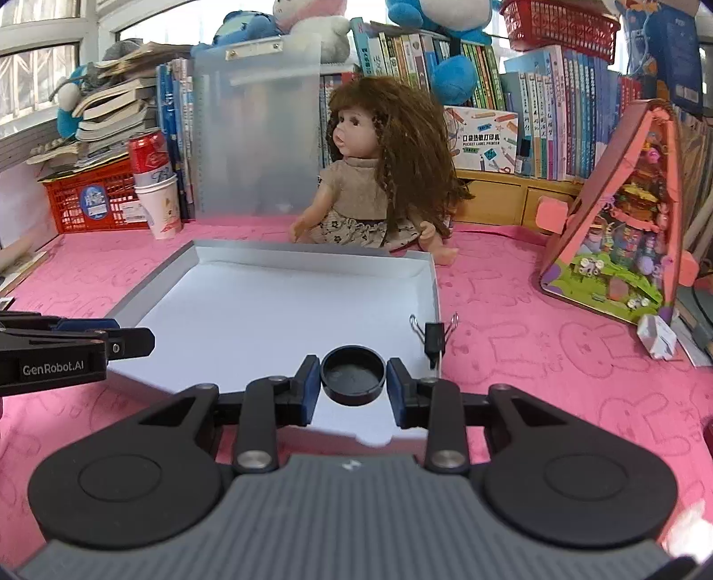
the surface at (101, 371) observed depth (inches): 4.9
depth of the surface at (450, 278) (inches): 14.7
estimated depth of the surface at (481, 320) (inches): 12.3
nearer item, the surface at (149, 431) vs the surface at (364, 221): surface at (149, 431)
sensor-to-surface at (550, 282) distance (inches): 13.1
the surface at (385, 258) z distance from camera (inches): 14.4
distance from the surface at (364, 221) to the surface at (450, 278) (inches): 5.3
